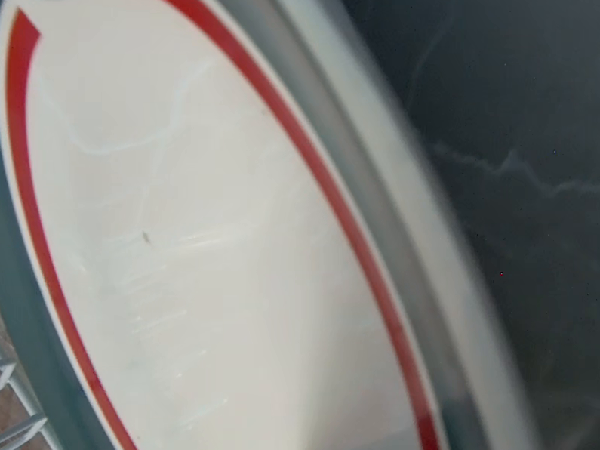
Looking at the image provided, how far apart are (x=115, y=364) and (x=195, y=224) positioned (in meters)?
0.072

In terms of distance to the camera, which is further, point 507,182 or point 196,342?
point 196,342

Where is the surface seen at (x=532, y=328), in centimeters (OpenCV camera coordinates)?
(3.9, 1.6, 7.8)

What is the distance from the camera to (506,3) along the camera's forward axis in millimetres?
64

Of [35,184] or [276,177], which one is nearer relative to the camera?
[276,177]

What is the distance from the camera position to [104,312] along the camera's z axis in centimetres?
15.2

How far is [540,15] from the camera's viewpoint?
6.1 centimetres

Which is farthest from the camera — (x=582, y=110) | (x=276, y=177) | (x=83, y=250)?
(x=83, y=250)

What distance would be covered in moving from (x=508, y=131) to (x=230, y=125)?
0.139ft

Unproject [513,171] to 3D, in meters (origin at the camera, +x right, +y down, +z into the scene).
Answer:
(0.032, -0.008, 0.071)

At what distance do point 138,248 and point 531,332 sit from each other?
0.277ft

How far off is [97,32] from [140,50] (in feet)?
0.035

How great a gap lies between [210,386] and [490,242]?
74 millimetres

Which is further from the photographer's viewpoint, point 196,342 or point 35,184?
point 35,184

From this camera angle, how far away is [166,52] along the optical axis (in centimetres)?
8.6

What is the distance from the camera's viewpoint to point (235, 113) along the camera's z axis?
82mm

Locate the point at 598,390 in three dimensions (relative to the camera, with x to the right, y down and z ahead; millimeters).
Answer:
(48, 25, 72)

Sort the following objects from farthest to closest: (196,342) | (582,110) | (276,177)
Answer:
(196,342) → (276,177) → (582,110)

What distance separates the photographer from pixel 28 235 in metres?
0.165

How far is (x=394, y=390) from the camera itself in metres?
0.080

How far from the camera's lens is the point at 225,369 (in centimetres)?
11.7

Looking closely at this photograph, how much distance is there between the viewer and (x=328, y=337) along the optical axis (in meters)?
0.088
